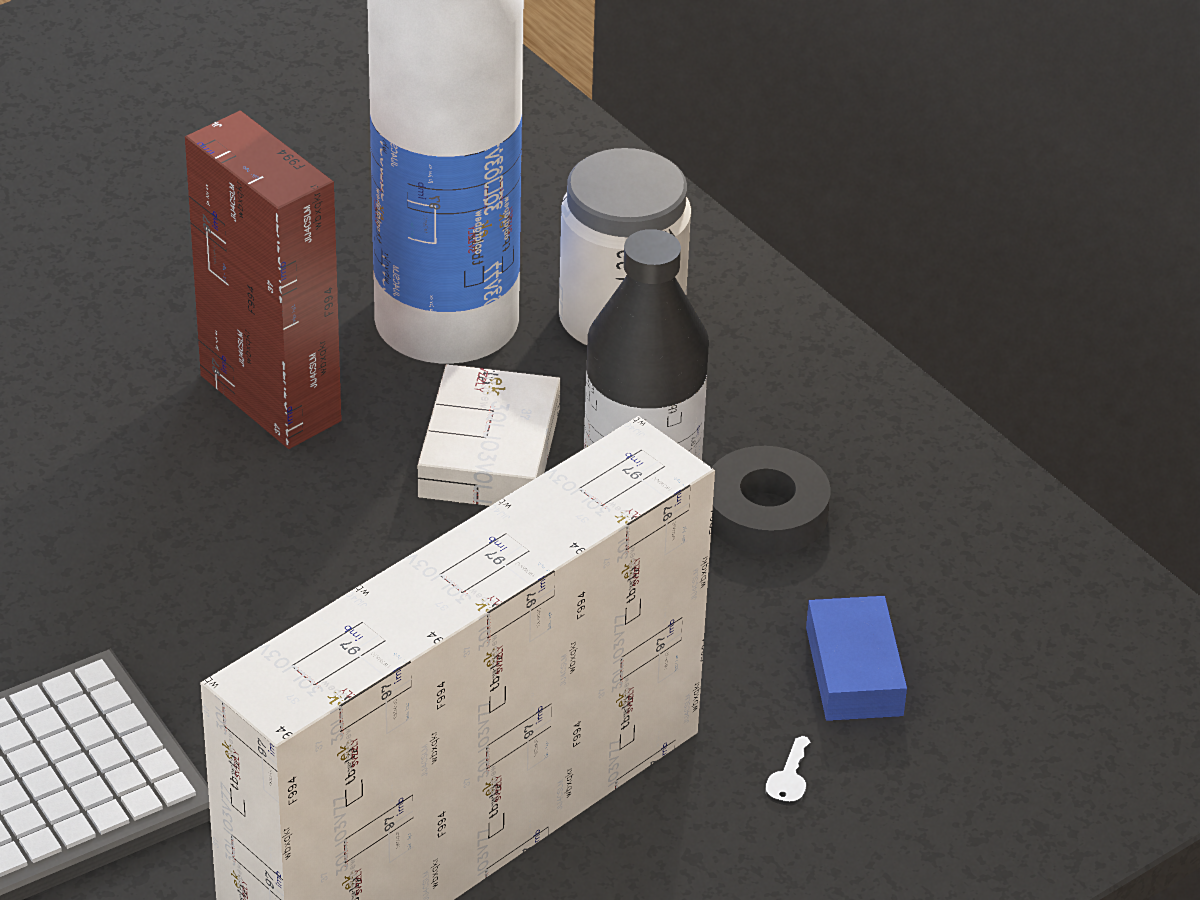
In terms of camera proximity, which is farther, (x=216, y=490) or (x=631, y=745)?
(x=216, y=490)

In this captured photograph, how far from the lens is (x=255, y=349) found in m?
1.979

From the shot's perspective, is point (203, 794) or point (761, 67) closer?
point (203, 794)

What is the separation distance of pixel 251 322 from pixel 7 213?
27.0cm

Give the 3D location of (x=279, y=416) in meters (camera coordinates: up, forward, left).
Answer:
(0.019, 1.993, 0.186)

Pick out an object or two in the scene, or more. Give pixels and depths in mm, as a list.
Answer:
- key (789,777): 1816 mm

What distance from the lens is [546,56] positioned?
3692 millimetres

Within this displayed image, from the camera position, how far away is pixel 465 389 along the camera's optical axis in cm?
200.7

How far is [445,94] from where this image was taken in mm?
1932

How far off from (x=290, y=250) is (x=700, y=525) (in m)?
0.320

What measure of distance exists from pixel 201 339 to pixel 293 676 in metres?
0.468

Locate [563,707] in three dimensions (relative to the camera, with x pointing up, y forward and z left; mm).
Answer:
(-129, 1730, 18)

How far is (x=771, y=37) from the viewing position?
99.55 inches

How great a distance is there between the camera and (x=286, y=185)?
6.230 ft

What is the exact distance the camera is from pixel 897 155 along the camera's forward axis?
2456 mm

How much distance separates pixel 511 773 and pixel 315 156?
2.020ft

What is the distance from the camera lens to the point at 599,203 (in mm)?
2013

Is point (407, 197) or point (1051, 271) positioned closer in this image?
point (407, 197)
